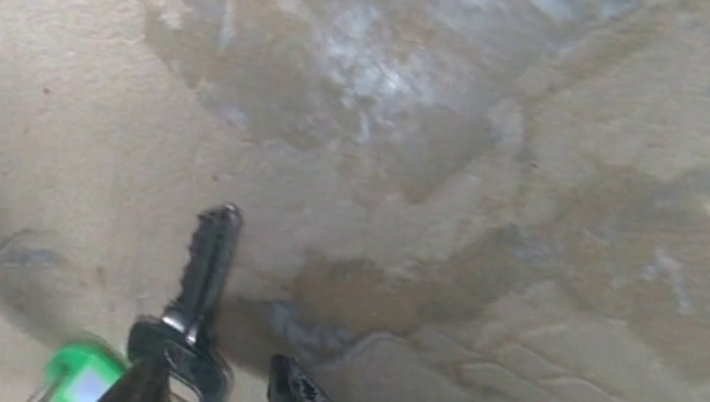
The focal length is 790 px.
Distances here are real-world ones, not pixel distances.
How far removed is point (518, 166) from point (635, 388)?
0.127 ft

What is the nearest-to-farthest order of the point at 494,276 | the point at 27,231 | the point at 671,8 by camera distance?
1. the point at 671,8
2. the point at 494,276
3. the point at 27,231

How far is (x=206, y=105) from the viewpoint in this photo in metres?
0.134

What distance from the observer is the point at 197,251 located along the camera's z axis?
0.146 m

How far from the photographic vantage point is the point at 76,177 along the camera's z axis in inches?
5.94

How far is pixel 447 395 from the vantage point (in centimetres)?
13.8

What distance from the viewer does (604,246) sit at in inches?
4.67

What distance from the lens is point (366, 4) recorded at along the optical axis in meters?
0.118

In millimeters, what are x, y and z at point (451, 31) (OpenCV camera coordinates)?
(13, -23, 115)

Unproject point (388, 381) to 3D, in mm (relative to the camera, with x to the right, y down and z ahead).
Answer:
(6, 32, 141)

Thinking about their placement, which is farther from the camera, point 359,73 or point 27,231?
point 27,231

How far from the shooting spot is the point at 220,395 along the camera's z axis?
0.156 meters

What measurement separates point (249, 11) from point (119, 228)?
0.053 meters

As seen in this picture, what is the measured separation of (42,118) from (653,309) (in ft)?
0.368

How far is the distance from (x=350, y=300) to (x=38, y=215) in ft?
0.233

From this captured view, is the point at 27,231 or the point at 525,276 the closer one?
the point at 525,276

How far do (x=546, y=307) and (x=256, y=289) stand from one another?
5.1 centimetres

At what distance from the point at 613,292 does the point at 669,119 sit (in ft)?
0.086

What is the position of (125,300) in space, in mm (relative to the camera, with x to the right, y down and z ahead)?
(-48, 21, 159)

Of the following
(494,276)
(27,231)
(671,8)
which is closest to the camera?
(671,8)

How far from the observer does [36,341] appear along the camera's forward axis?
17.5cm

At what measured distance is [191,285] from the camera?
14.9 cm

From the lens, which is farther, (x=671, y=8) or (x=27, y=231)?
(x=27, y=231)
